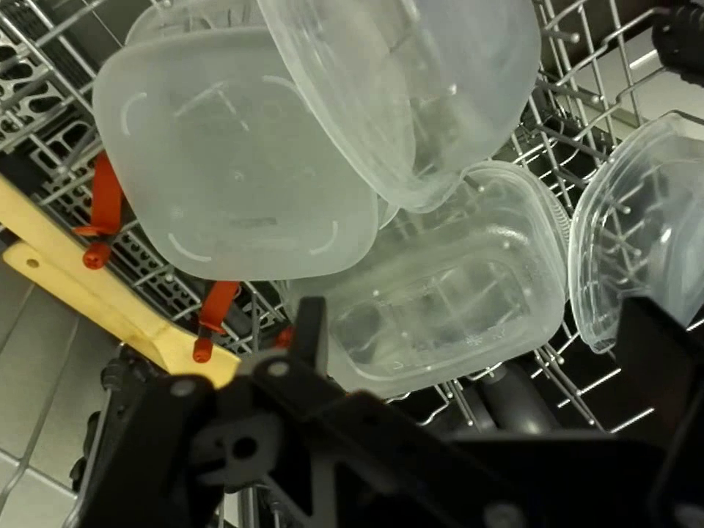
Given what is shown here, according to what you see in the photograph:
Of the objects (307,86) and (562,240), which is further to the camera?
(562,240)

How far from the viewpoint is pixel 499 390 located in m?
0.507

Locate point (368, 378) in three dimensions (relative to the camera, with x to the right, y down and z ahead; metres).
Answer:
(0.013, 0.085, 0.400)

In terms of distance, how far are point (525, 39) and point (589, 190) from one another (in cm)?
12.2

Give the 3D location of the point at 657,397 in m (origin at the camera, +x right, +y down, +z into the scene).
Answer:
(0.079, 0.034, 0.136)

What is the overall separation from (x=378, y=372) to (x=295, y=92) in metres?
0.220

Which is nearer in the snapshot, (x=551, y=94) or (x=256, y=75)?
(x=256, y=75)

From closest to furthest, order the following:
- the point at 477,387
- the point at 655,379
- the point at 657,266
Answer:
the point at 655,379 < the point at 657,266 < the point at 477,387

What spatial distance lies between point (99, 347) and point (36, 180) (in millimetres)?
135

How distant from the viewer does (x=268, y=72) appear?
0.815ft

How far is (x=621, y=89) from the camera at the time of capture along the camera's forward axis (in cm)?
41.7

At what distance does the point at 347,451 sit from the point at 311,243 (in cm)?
21.8

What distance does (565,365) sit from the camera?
516 millimetres

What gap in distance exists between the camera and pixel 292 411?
10.1cm

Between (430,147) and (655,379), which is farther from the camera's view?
(430,147)

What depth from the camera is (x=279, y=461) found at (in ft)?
0.384

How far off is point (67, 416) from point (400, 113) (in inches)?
11.44

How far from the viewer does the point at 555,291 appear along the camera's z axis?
1.229 ft

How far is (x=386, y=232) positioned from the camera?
0.340 m

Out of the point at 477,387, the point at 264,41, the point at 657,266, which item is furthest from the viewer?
the point at 477,387

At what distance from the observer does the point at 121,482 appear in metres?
0.085

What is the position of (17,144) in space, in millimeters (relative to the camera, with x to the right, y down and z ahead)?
(-214, -77, 355)

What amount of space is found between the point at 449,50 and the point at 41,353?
32.7cm
